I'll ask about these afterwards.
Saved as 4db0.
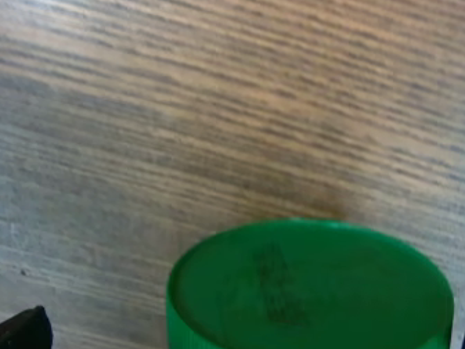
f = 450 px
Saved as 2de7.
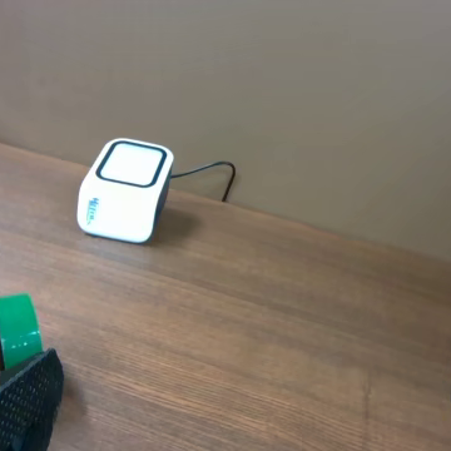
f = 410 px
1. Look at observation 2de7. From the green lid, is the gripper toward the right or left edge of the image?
right
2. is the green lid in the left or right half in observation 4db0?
right
